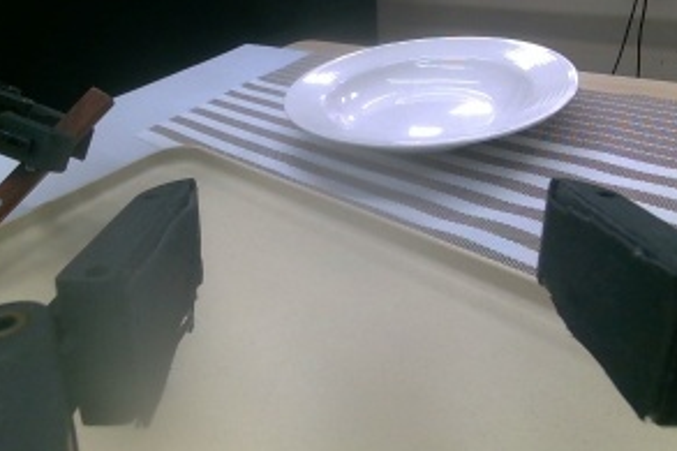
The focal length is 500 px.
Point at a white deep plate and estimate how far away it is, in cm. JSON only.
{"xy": [442, 91], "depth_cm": 42.0}
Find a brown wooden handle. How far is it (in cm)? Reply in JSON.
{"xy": [93, 105], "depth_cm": 30.2}
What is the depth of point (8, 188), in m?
0.281
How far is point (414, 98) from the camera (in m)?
0.418
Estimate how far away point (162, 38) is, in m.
0.887
